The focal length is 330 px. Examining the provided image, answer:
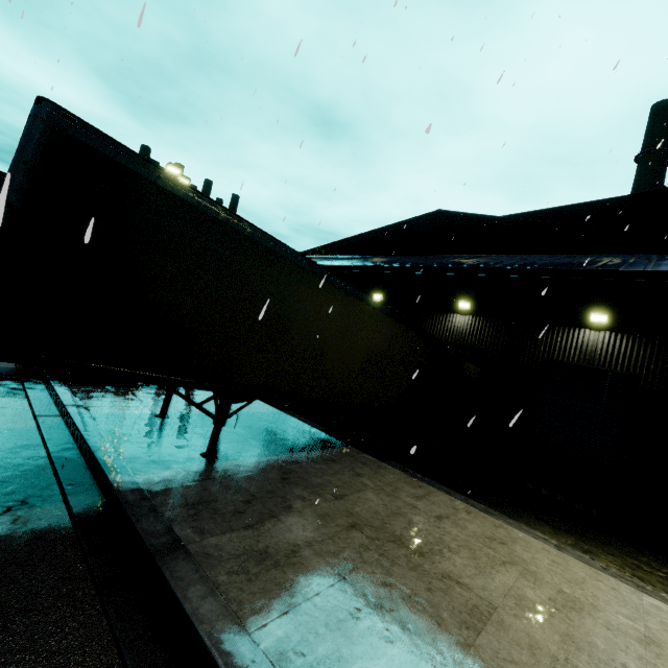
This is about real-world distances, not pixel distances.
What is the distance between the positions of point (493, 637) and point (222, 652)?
261 cm

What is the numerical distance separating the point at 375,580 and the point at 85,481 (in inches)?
162

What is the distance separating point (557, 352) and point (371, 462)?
32.5 ft

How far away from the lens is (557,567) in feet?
16.1

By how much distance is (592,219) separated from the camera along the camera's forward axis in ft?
44.1

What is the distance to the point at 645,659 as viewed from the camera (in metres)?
3.48

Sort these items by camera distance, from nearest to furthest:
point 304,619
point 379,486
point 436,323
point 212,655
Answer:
point 212,655, point 304,619, point 379,486, point 436,323

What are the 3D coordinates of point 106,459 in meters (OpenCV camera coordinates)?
(-3.37, 1.87, 4.96)

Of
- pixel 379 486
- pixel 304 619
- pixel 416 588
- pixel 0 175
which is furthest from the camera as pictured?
pixel 0 175

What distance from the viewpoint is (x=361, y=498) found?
568 cm

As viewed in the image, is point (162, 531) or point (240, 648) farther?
point (162, 531)

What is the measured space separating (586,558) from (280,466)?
21.2 ft

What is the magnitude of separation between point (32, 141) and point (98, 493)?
4.29 meters

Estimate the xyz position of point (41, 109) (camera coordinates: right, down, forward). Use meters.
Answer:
(-3.15, -2.42, 3.59)

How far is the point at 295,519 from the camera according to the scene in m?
4.59

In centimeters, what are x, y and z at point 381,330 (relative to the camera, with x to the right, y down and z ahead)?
(125, -10, 878)

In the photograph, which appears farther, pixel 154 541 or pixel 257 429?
pixel 257 429

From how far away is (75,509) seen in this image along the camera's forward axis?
159 inches

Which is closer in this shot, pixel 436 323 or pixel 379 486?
pixel 379 486

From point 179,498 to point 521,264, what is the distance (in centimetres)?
1031

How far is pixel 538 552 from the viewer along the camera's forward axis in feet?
17.1

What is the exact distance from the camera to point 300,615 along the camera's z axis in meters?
3.04

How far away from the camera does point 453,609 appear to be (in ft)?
11.7
